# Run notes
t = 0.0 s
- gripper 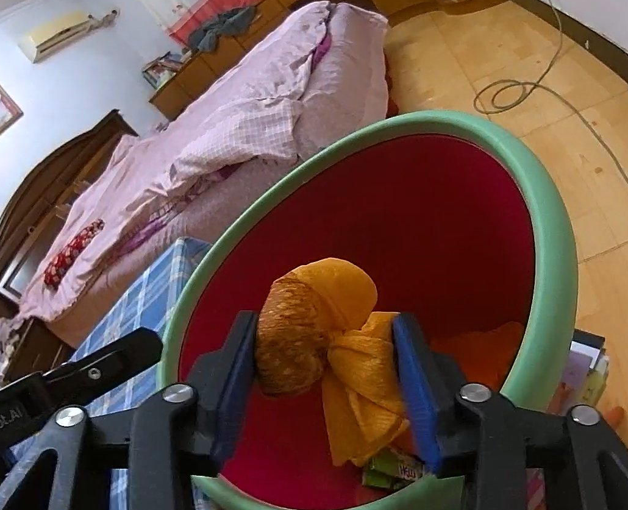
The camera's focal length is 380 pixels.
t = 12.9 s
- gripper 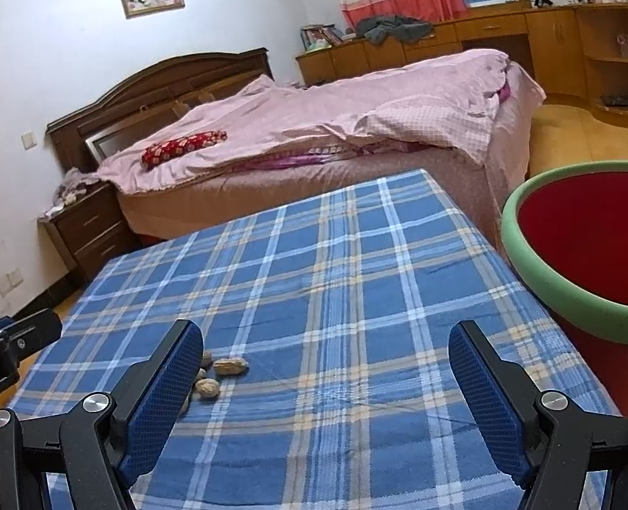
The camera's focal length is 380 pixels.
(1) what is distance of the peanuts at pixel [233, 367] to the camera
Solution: The depth of the peanuts at pixel [233, 367] is 28.7 centimeters.
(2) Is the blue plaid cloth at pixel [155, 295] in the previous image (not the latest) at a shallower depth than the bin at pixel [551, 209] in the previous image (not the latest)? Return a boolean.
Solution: False
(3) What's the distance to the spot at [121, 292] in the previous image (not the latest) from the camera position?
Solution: The depth of the spot at [121, 292] in the previous image (not the latest) is 120.7 centimeters.
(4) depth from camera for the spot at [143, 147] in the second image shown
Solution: From where the picture was taken, the spot at [143, 147] in the second image shown is about 199.2 centimeters away.
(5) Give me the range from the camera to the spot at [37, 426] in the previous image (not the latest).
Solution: From the lens, the spot at [37, 426] in the previous image (not the latest) is about 9.4 centimeters away.
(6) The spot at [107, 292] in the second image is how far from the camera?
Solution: Looking through the camera, the spot at [107, 292] in the second image is about 51.1 centimeters away.
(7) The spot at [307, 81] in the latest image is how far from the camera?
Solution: The photo places the spot at [307, 81] in the latest image at a depth of 359.2 centimeters.
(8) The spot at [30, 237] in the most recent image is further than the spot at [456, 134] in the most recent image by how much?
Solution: The distance from the camera to the spot at [30, 237] in the most recent image exceeds that to the spot at [456, 134] in the most recent image by 92.0 centimeters.
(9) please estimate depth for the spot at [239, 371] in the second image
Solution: The range from the camera to the spot at [239, 371] in the second image is 28.7 centimeters.
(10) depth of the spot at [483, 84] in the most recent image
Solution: Looking through the camera, the spot at [483, 84] in the most recent image is about 120.5 centimeters away.
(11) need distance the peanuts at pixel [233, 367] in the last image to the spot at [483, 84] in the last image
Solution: A string stretched from the peanuts at pixel [233, 367] in the last image to the spot at [483, 84] in the last image would measure 136.1 centimeters.
